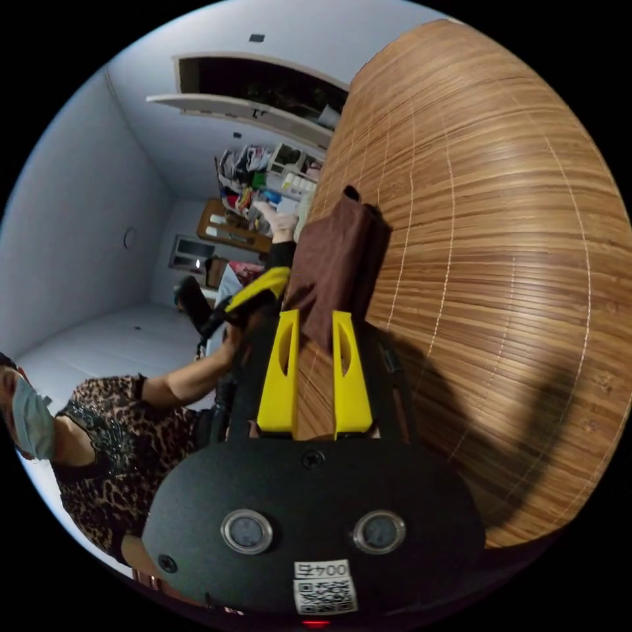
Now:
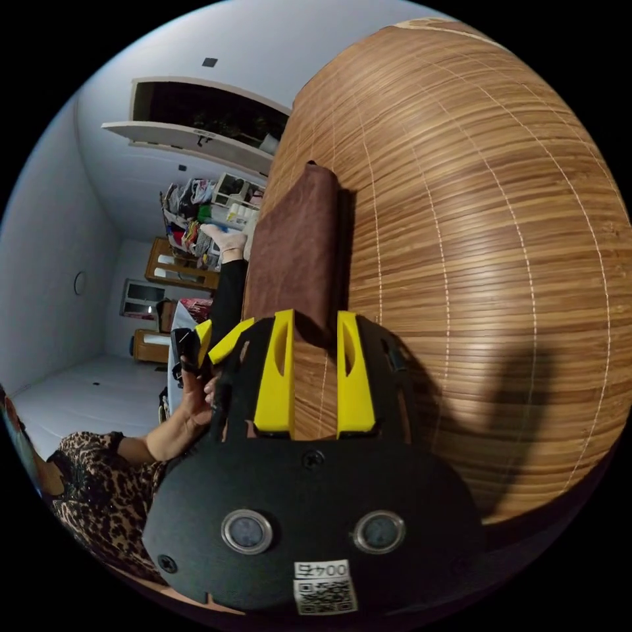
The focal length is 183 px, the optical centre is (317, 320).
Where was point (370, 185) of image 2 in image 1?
[406, 229]
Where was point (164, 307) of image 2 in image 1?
[213, 264]
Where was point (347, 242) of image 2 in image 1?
[375, 280]
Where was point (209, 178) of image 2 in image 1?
[265, 146]
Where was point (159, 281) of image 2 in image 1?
[210, 239]
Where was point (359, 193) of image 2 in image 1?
[394, 232]
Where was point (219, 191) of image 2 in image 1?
[275, 161]
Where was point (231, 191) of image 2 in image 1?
[287, 161]
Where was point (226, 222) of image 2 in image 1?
[281, 191]
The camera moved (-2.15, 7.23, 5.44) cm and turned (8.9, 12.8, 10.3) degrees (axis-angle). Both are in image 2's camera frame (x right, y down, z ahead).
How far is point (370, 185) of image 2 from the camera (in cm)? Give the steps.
Same point in image 1: (406, 229)
Lens distortion: too large to triangulate
Depth by eye ≈ 19.3 cm
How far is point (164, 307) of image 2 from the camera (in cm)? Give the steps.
Same point in image 1: (213, 264)
Lens distortion: too large to triangulate
Depth by eye ≈ 385.9 cm
